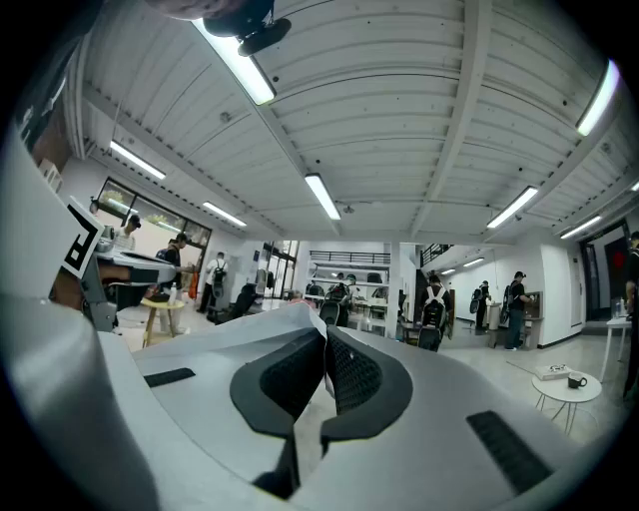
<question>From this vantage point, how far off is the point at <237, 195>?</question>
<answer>roughly 284 cm</answer>
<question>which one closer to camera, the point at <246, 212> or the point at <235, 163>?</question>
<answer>the point at <235, 163></answer>
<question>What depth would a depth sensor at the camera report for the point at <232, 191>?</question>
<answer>roughly 270 cm</answer>
